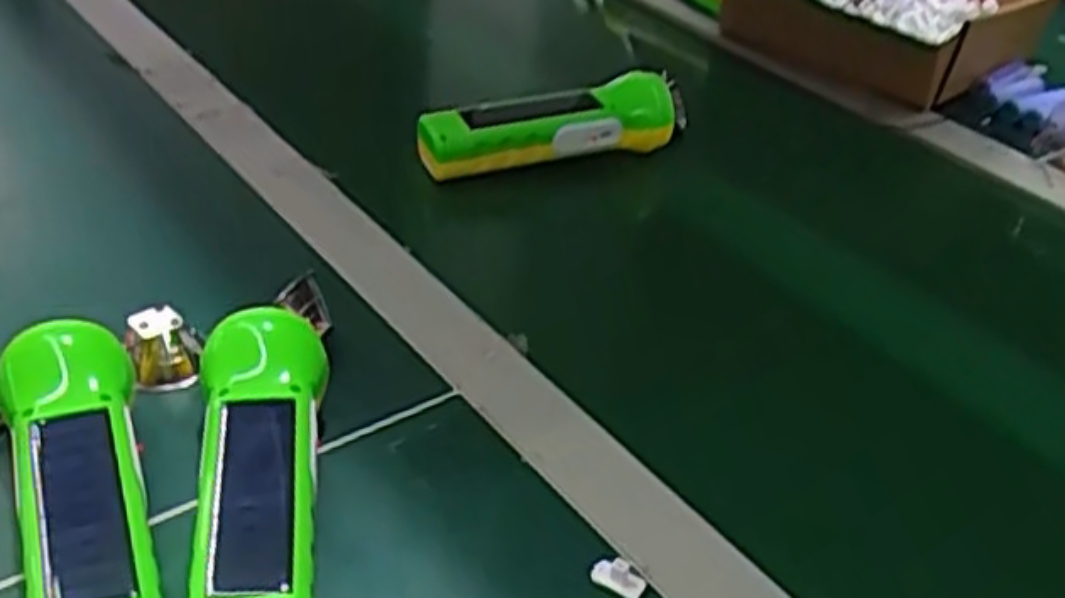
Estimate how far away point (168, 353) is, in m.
0.476
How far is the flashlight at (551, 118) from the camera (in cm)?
70.1
